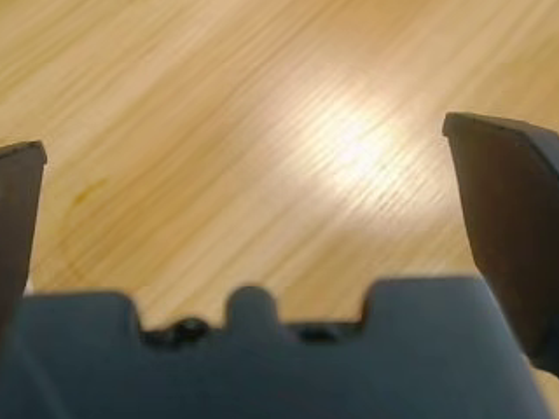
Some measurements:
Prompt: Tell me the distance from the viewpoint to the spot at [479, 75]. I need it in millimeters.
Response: 310mm.

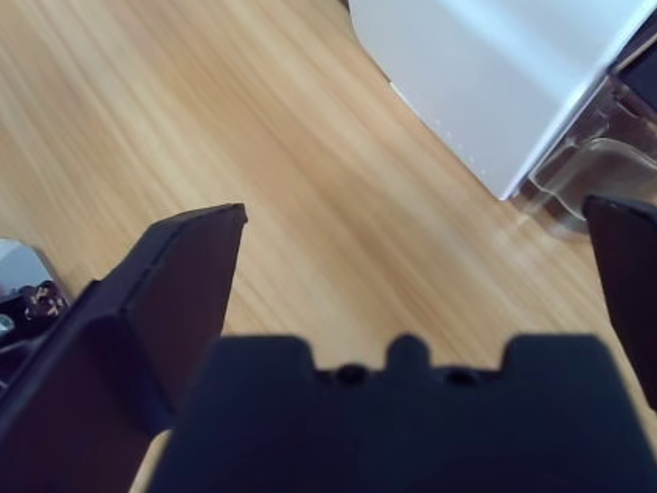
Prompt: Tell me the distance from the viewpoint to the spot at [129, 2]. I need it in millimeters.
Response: 397mm.

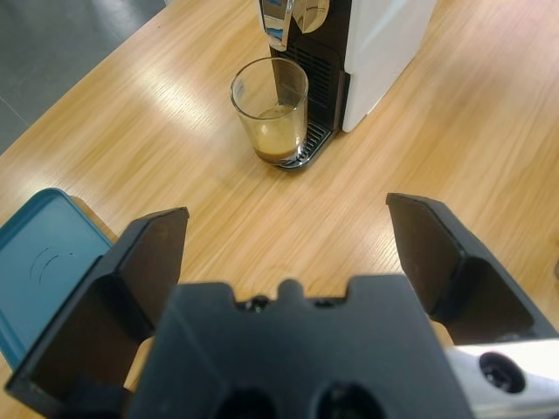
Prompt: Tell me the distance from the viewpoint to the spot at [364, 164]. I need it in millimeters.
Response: 322mm.

